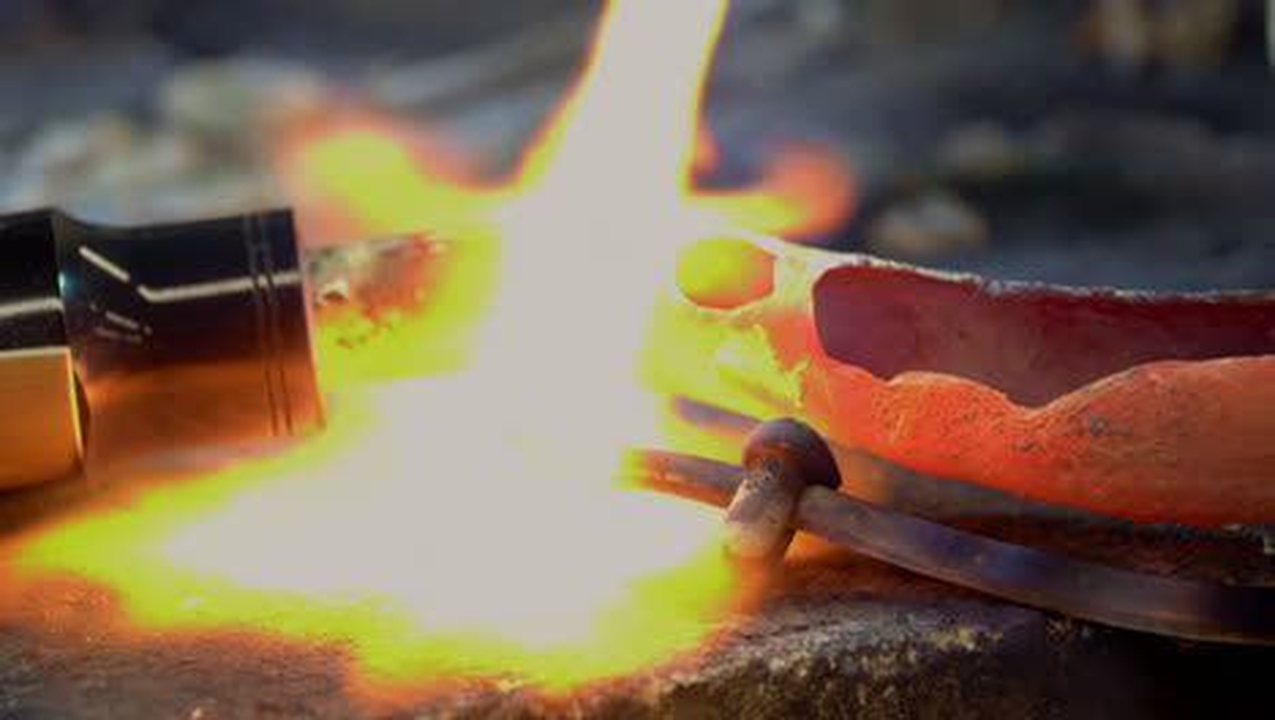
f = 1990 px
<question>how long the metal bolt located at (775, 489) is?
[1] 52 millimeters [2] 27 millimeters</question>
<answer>[2] 27 millimeters</answer>
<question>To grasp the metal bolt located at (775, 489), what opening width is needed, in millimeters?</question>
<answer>16 millimeters</answer>
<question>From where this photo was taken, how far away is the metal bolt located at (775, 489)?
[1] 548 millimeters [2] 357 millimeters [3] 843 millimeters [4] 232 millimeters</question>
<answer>[2] 357 millimeters</answer>
